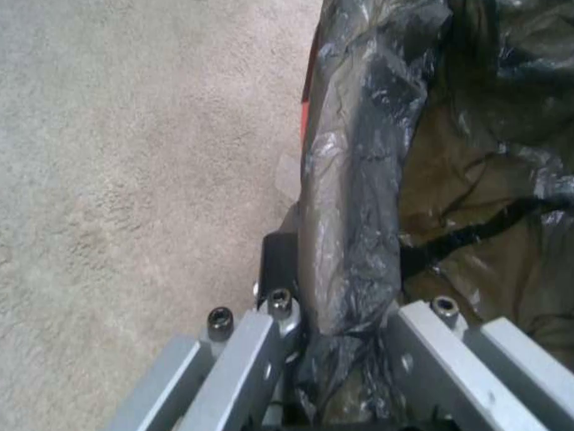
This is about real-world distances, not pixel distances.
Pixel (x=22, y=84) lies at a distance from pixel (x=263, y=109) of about 9.8 in.
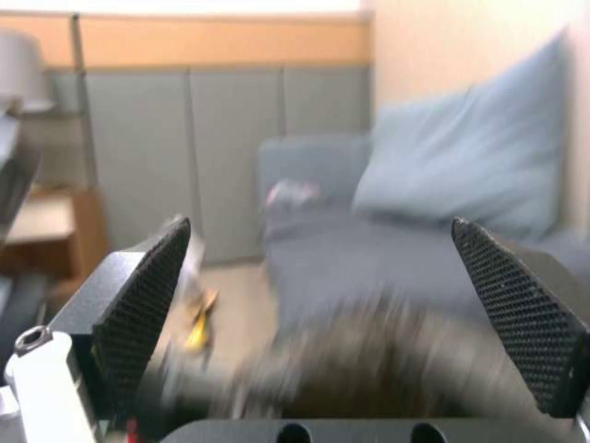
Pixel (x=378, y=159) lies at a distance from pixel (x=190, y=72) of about 45.4 in.
